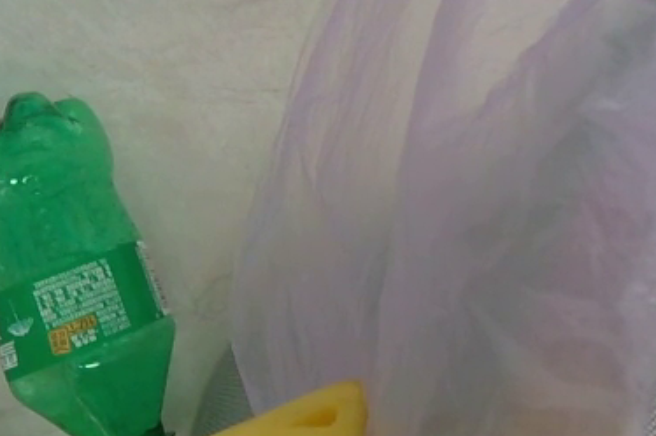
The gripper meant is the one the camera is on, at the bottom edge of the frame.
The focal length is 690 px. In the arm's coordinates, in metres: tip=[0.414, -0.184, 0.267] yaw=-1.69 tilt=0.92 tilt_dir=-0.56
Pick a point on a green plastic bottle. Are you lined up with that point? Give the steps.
Green plastic bottle: at (83, 328)
Where the gripper would land if it went straight down: (408, 419)
Error right in the image: about -0.029 m
Error up in the image: about 0.029 m
Image right, in the arm's axes = (cos(yaw), sin(yaw)) = (cos(-1.69), sin(-1.69)) = (-0.119, -0.993)
Image up, in the arm's axes = (-sin(yaw), cos(yaw)) = (0.993, -0.119)
Move = error right * image right + error up * image up = -0.029 * (-0.119, -0.993) + 0.029 * (0.993, -0.119) = (0.032, 0.025) m
Target = tip + move = (0.414, -0.184) + (0.032, 0.025) = (0.446, -0.159) m
Length of the move = sqrt(0.032^2 + 0.025^2) = 0.041 m
Lined up (within 0.02 m)? 0.041 >= 0.02, so no
